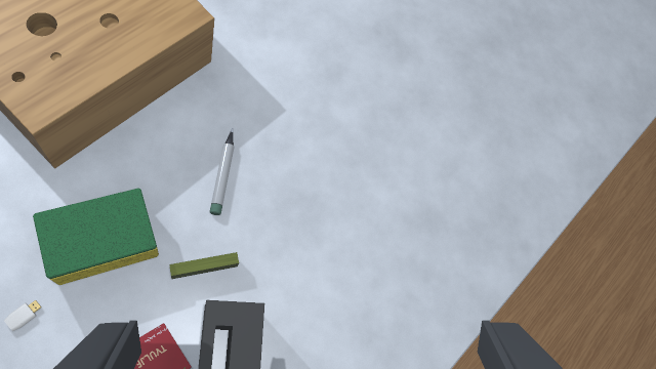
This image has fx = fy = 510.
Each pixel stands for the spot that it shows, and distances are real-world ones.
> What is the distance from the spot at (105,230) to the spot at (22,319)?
10 cm
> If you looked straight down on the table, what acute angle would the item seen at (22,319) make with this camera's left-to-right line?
44 deg
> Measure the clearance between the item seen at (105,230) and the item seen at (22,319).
2 cm
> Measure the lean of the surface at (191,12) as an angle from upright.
90 deg
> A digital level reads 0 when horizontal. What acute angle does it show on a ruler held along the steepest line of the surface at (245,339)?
0 deg
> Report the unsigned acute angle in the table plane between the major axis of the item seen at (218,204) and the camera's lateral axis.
83 deg
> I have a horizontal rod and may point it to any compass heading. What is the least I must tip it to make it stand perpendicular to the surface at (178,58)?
0 deg
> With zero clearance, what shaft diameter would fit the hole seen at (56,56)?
1 cm
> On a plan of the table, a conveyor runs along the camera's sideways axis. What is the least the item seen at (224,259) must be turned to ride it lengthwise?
14 deg
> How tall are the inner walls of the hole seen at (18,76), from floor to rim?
1 cm
